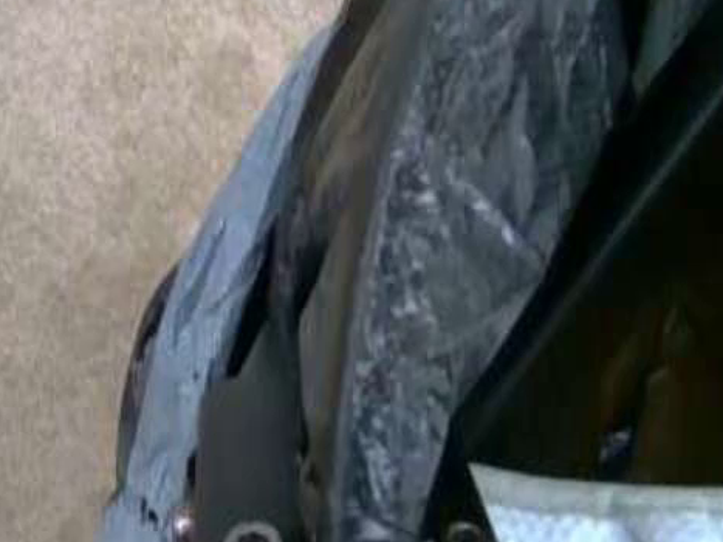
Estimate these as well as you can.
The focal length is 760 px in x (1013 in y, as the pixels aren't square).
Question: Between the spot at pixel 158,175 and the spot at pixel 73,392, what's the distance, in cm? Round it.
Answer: They're about 12 centimeters apart.

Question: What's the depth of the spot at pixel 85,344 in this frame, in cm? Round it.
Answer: It's about 39 centimeters away.

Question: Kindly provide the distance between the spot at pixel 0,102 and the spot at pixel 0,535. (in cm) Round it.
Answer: It comes to 19 centimeters.

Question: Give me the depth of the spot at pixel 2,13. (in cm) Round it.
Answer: 44 centimeters.

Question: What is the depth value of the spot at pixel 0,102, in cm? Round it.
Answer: Estimated at 41 centimeters.

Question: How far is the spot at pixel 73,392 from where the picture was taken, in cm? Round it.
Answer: The camera is 37 centimeters from the spot at pixel 73,392.

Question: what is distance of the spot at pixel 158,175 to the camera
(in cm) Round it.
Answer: 45 centimeters.

